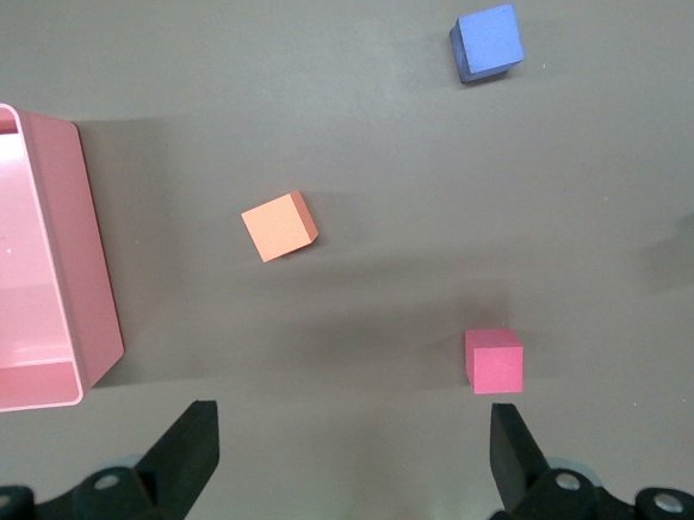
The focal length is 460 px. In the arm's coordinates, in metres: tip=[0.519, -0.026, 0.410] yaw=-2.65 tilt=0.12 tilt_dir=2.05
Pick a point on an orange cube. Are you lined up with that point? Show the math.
Orange cube: at (282, 227)
Spot straight below the gripper: (377, 220)
Gap right in the picture ≈ -0.103 m
Gap up in the picture ≈ 0.005 m
Picture right, in the arm's axes = (cos(yaw), sin(yaw)) = (cos(-2.65), sin(-2.65)) = (-0.882, -0.472)
Picture up, in the arm's axes = (-sin(yaw), cos(yaw)) = (0.472, -0.882)
Move = gap right × picture right + gap up × picture up = -0.103 × (-0.882, -0.472) + 0.005 × (0.472, -0.882) = (0.093, 0.044) m
Goal = tip + move = (0.519, -0.026) + (0.093, 0.044) = (0.612, 0.018) m
Length of the move = √(0.093² + 0.044²) = 0.103 m
Lined up (within 0.02 m)? 0.103 ≥ 0.02, so no
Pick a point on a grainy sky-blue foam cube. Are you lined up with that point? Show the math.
Grainy sky-blue foam cube: at (485, 42)
Spot straight below the gripper: (377, 220)
Gap right in the picture ≈ 0.120 m
Gap up in the picture ≈ 0.194 m
Picture right, in the arm's axes = (cos(yaw), sin(yaw)) = (cos(-2.65), sin(-2.65)) = (-0.882, -0.472)
Picture up, in the arm's axes = (-sin(yaw), cos(yaw)) = (0.472, -0.882)
Move = gap right × picture right + gap up × picture up = 0.120 × (-0.882, -0.472) + 0.194 × (0.472, -0.882) = (-0.014, -0.228) m
Goal = tip + move = (0.519, -0.026) + (-0.014, -0.228) = (0.505, -0.254) m
Length of the move = √((-0.014)² + (-0.228)²) = 0.228 m
Lined up (within 0.02 m)? 0.228 ≥ 0.02, so no
